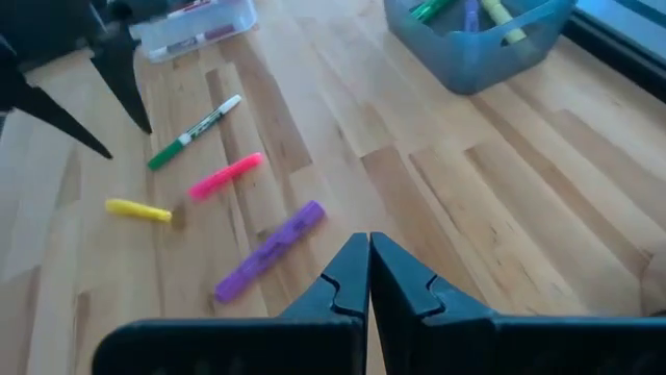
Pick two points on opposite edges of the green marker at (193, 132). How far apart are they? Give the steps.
True size: about 13.9 cm
Opposite edges: (149, 168), (240, 95)
Size in the image = sqrt((240 - 149)^2 + (168 - 95)^2) = 117 px
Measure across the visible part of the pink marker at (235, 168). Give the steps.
True size: about 8.6 cm
Opposite edges: (192, 196), (260, 153)
Size in the image = sqrt((260 - 192)^2 + (196 - 153)^2) = 80 px
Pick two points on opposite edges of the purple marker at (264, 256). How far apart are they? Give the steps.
True size: about 12.3 cm
Opposite edges: (218, 299), (320, 206)
Size in the image = sqrt((320 - 218)^2 + (299 - 206)^2) = 138 px
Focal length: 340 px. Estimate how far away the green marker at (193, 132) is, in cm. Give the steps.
Distance = focal length * true size / size in the image = 340 * 13.9 / 117 = 40.4 cm
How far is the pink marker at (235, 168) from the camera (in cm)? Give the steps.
Distance = focal length * true size / size in the image = 340 * 8.6 / 80 = 36.5 cm
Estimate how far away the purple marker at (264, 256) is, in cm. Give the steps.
Distance = focal length * true size / size in the image = 340 * 12.3 / 138 = 30.3 cm
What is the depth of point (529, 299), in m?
0.25
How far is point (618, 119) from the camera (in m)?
0.31
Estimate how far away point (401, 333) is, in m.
0.07
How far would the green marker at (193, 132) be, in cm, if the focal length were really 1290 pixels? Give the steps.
Distance = focal length * true size / size in the image = 1290 * 13.9 / 117 = 153.3 cm
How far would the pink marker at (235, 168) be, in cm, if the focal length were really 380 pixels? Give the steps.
Distance = focal length * true size / size in the image = 380 * 8.6 / 80 = 40.9 cm
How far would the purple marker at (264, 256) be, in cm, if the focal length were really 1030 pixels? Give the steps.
Distance = focal length * true size / size in the image = 1030 * 12.3 / 138 = 91.8 cm
